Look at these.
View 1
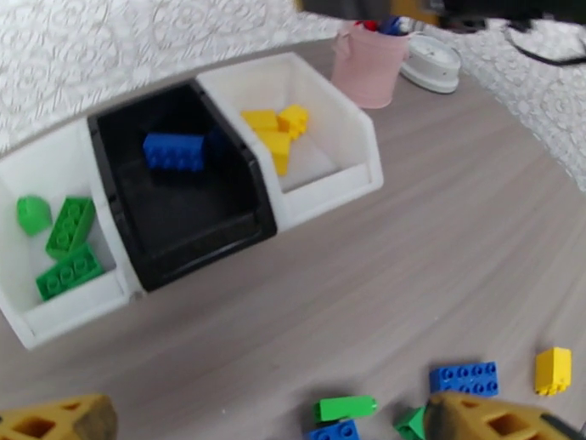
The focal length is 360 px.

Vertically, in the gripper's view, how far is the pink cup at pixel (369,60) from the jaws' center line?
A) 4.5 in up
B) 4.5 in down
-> A) 4.5 in up
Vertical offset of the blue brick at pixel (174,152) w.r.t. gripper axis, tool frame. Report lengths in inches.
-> 0.4 in up
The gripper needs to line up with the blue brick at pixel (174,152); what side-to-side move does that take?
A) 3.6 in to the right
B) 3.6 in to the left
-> B) 3.6 in to the left
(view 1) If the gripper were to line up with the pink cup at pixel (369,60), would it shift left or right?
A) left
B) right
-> B) right
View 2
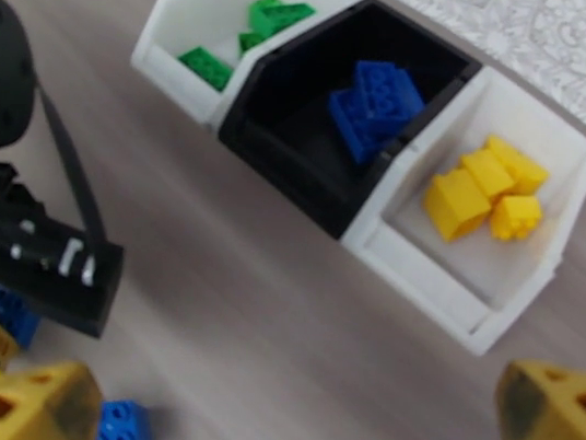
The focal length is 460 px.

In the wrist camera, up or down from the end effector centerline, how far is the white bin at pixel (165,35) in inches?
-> 0.6 in up
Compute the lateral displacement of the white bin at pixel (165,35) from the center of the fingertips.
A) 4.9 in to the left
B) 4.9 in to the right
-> A) 4.9 in to the left
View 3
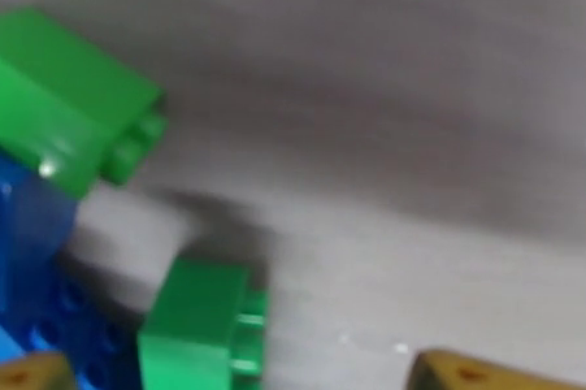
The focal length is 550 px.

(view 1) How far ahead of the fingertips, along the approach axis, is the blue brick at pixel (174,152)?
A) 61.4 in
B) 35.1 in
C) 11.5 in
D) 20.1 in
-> C) 11.5 in
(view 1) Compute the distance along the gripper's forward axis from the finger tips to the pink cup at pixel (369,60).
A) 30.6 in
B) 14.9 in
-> B) 14.9 in
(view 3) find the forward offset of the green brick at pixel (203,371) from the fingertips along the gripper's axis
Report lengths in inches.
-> 0.4 in
